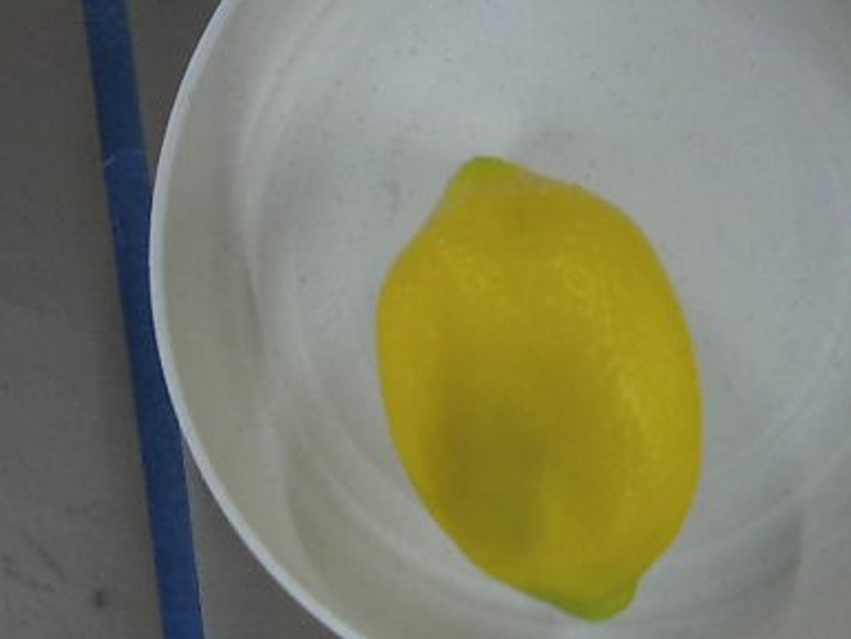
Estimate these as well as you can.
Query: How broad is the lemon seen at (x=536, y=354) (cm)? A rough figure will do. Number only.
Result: 7
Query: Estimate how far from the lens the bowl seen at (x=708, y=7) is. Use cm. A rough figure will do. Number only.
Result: 23
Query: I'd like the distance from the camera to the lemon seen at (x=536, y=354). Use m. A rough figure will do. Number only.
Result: 0.18
